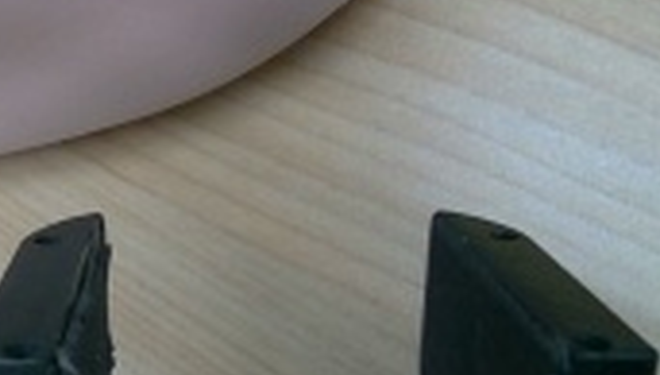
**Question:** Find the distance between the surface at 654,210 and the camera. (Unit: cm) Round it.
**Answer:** Around 17 centimetres

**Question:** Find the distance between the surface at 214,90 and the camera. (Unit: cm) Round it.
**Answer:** Around 18 centimetres

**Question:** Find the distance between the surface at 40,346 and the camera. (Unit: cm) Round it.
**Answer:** Around 7 centimetres

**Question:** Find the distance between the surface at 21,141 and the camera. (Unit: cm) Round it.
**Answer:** Around 16 centimetres

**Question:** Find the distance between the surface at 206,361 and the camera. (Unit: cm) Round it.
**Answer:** Around 16 centimetres

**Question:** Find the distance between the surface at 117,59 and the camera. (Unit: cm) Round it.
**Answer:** Around 15 centimetres

